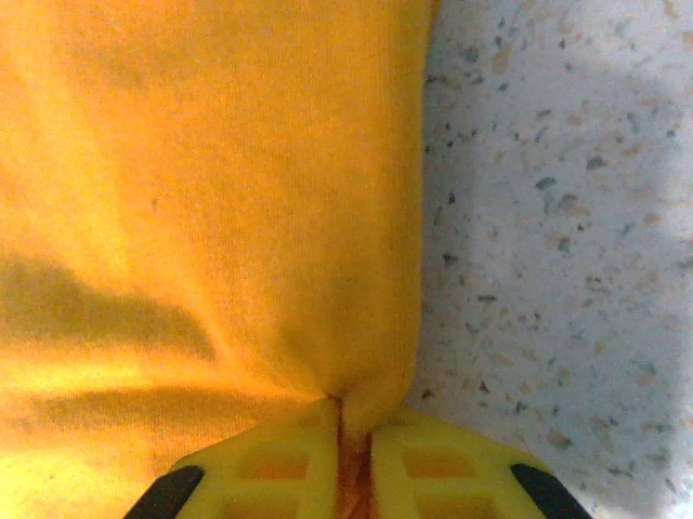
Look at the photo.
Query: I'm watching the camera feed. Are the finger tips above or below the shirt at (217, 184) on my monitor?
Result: In the photo, the finger tips are below the shirt at (217, 184).
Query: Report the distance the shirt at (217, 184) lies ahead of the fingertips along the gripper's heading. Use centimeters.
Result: About 2.4 centimeters, forward only.
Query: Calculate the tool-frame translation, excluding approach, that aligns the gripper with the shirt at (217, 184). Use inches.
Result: Go 1.2 inches left and 1.8 inches up.
